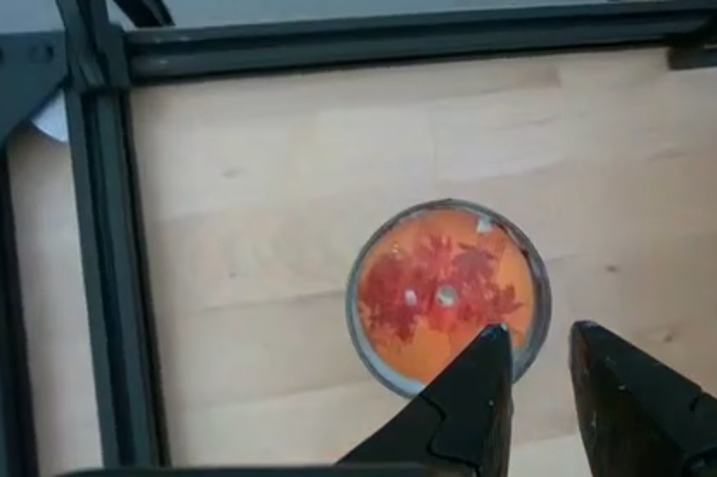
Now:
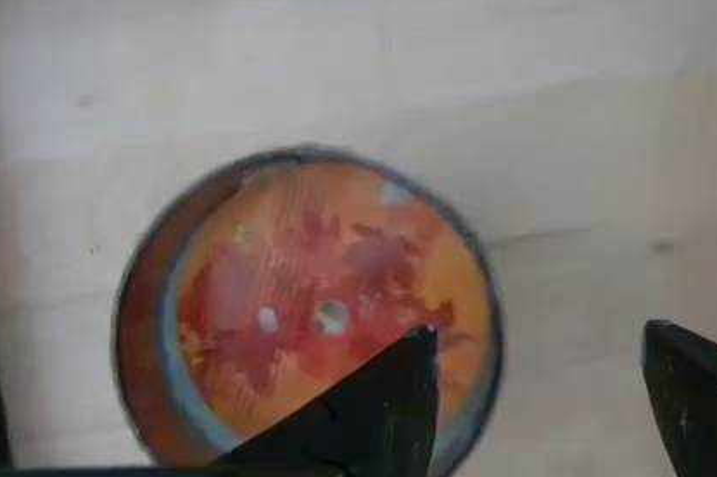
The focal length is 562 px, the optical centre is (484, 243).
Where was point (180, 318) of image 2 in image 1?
[359, 298]
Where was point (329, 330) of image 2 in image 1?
[445, 303]
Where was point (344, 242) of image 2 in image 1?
[454, 253]
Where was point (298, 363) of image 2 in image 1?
[427, 322]
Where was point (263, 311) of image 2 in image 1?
[408, 293]
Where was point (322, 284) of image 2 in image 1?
[441, 276]
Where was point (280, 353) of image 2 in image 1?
[417, 317]
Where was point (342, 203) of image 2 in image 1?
[453, 231]
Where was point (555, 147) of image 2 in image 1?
[543, 206]
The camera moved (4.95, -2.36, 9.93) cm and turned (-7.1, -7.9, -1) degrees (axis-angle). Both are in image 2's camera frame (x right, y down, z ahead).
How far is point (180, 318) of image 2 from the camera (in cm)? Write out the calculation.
In image 1: (359, 298)
Lens distortion: small
Without the rotation = (359, 298) rotated by (7.1, 7.9, 1) degrees = (439, 226)
Disparity in x = 439 - 180 = 259 px
Pixels from centre = 439 - 484 = -45 px
Depth = (focal length * move right - pixels from centre * move ahead) / disparity = (562 * 4.95 - (-45) * 9.93) / 259 = (2781.9 - (-446.85)) / 259 = 3228.75 / 259 = 12.5 cm
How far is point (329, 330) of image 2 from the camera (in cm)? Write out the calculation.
In image 1: (445, 303)
Lens distortion: small
Without the rotation = (445, 303) rotated by (7.1, 7.9, 1) degrees = (522, 233)
Disparity in x = 522 - 329 = 193 px
Pixels from centre = 522 - 484 = 38 px
Depth = (focal length * move right - pixels from centre * move ahead) / disparity = (562 * 4.95 - 38 * 9.93) / 193 = (2781.9 - 377.34) / 193 = 2404.56 / 193 = 12.5 cm
